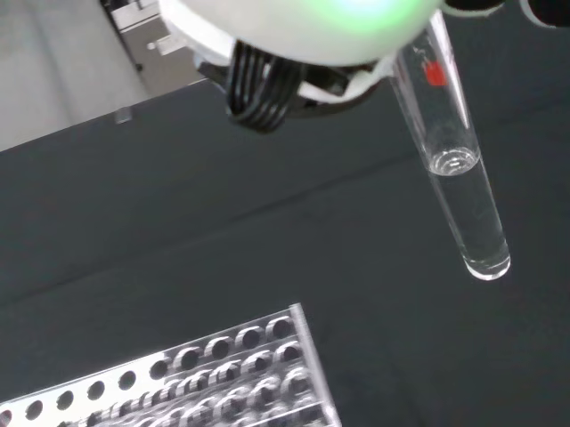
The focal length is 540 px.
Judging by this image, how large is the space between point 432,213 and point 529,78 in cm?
25.4

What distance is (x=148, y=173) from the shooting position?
692mm

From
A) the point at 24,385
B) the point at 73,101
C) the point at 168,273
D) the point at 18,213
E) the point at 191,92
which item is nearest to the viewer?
the point at 24,385

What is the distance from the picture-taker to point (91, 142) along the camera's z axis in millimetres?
774

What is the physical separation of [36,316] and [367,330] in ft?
1.099

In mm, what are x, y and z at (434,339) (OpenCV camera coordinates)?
(119, 102, 445)

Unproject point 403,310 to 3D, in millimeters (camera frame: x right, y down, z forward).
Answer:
(99, 83, 469)

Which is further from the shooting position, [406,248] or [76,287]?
[76,287]

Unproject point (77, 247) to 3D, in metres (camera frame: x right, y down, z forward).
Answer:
(-0.238, 0.038, 0.619)

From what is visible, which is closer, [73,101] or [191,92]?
[191,92]

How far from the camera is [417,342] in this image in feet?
1.462

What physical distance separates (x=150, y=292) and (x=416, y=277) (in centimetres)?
26.0

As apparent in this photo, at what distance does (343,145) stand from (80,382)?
387 millimetres

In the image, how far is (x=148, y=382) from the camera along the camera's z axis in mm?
397

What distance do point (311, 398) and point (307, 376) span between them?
0.015 m

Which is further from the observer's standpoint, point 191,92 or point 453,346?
point 191,92

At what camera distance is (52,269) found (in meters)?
0.602

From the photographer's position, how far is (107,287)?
0.563 m

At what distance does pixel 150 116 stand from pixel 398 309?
1.608ft

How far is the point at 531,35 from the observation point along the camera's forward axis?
0.731 m

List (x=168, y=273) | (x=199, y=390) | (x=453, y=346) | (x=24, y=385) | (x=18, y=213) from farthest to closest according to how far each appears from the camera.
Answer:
(x=18, y=213) > (x=168, y=273) > (x=24, y=385) > (x=453, y=346) > (x=199, y=390)

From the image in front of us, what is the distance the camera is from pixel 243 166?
2.168 feet

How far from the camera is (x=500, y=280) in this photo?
18.52 inches
